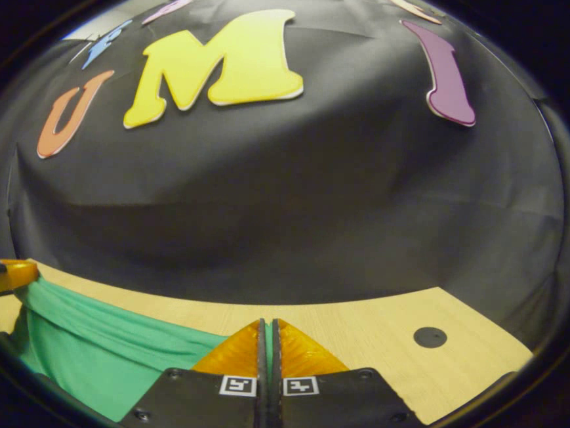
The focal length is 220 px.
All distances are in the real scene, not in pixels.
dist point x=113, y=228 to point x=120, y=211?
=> The actual distance between point x=113, y=228 and point x=120, y=211 is close to 1.7 inches.
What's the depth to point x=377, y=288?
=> Point x=377, y=288 appears at a camera distance of 12.1 inches.
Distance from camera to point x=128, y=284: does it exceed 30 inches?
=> No.
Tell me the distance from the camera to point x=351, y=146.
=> Point x=351, y=146 sits 10.4 inches from the camera.
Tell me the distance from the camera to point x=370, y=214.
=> Seen from the camera, point x=370, y=214 lies at a depth of 11.2 inches.
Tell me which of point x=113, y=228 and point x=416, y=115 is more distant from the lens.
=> Of the two, point x=113, y=228 and point x=416, y=115, the farther is point x=113, y=228.
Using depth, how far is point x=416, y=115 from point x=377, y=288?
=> Going straight from point x=416, y=115 to point x=377, y=288 covers 12.9 inches.
